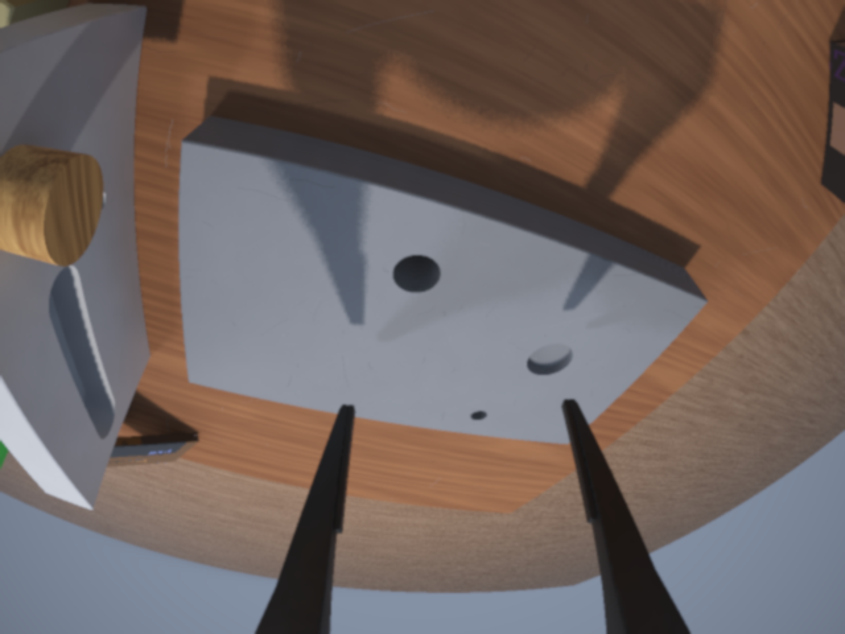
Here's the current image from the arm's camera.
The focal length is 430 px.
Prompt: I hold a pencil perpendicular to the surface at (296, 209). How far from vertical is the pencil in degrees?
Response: 0°

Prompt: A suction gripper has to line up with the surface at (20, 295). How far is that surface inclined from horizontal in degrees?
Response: 90°

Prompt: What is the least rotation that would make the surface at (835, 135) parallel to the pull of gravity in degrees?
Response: 0°

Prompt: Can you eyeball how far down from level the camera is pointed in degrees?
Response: 46°

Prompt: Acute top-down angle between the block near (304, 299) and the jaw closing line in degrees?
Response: 21°

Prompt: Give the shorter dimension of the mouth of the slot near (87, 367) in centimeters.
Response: 2 cm

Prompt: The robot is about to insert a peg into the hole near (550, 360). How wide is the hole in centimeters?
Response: 2 cm

